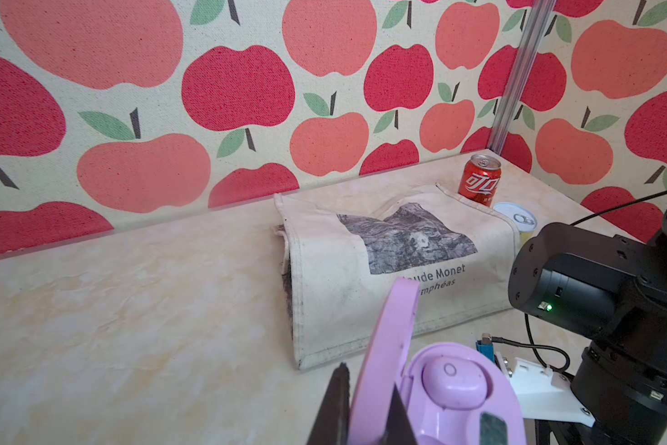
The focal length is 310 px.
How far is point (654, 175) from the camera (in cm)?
62.8
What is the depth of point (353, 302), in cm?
36.3
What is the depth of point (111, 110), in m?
0.46
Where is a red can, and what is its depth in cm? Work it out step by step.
Location: (481, 177)
Endpoints: (463, 172), (497, 184)
Span in pixels = √((497 − 463)² + (184 − 172)²) = 36 px
Actual span ≈ 6.3 cm
Distance = focal length × actual span / span in pixels = 310 × 6.3 / 36 = 54.2 cm
